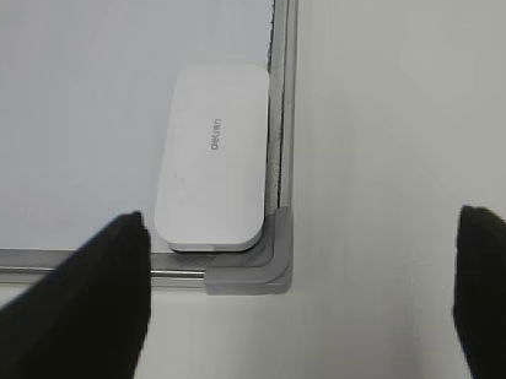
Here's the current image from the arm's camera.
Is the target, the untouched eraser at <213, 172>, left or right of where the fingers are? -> left
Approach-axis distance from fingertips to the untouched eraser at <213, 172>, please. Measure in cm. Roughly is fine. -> 20 cm
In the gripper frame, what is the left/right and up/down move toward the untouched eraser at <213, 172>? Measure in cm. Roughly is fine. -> 5 cm to the left, 9 cm down
